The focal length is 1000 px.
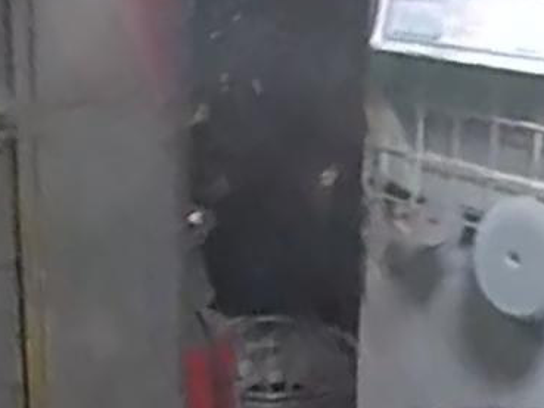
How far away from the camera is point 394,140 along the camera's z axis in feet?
3.452

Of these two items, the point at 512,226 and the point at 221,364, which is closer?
the point at 512,226

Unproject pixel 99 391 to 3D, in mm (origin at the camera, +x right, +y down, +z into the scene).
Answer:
(-278, 302, 1628)

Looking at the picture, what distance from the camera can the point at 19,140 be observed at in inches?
56.41

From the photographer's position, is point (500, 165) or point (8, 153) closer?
point (500, 165)

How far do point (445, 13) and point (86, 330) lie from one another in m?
0.912

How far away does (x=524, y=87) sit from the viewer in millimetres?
891

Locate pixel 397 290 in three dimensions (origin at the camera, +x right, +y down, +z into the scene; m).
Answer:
(0.140, 0.097, 1.116)

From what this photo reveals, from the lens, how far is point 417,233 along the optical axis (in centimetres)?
103.4

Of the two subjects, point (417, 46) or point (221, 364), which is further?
point (221, 364)

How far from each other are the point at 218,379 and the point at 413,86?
93.8cm

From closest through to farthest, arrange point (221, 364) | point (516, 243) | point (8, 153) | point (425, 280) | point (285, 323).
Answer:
point (516, 243) < point (425, 280) < point (8, 153) < point (221, 364) < point (285, 323)

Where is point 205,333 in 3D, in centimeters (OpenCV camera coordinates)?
(-11.7, 23.0, 178.5)

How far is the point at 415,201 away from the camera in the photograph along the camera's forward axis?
102.2cm

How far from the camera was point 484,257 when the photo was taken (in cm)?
93.2

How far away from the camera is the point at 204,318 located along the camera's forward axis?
71.70 inches

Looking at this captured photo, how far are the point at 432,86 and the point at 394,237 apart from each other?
0.598 feet

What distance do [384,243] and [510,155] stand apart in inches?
8.94

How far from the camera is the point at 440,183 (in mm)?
990

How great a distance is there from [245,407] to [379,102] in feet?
3.018

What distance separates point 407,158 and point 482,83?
0.457ft

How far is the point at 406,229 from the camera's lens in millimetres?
1053

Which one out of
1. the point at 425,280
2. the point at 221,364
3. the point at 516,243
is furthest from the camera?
the point at 221,364
